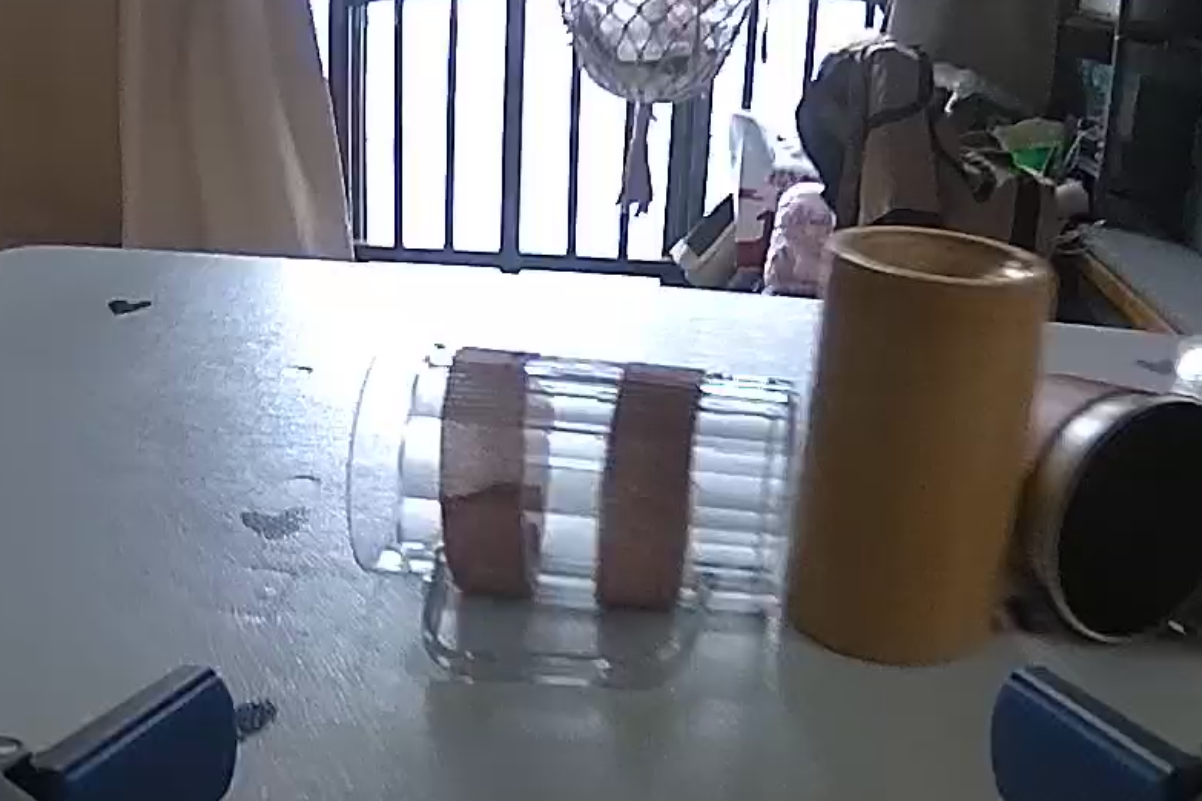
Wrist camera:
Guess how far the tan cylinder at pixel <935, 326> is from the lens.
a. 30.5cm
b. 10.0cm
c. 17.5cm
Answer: a. 30.5cm
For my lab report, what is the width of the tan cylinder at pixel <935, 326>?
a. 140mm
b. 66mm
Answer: b. 66mm
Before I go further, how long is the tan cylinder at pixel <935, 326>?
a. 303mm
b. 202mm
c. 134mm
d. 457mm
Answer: c. 134mm
